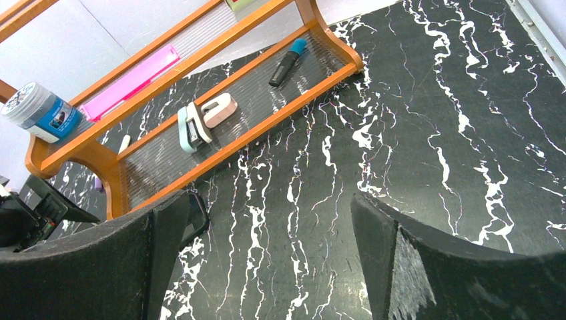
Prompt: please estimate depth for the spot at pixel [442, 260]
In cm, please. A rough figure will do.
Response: 7

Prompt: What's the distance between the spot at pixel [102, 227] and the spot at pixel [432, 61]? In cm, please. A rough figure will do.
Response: 47

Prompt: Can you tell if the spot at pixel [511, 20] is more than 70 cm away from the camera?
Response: No

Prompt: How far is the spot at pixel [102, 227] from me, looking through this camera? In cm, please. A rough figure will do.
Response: 9

